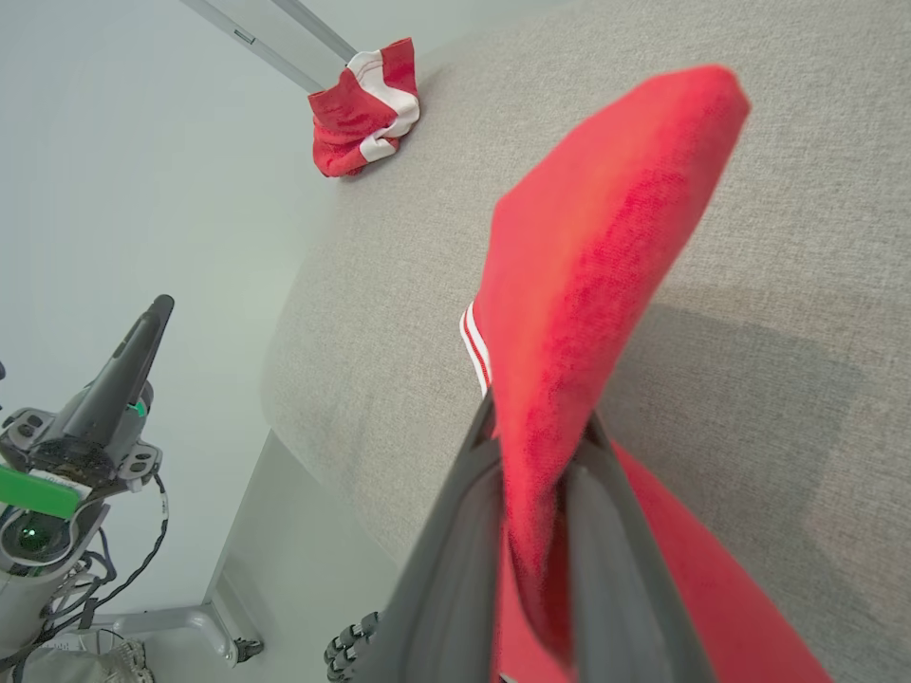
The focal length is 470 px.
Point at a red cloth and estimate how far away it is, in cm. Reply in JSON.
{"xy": [363, 112], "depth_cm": 45.0}
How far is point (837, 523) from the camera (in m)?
0.168
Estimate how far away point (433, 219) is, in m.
0.386
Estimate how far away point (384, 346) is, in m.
0.385
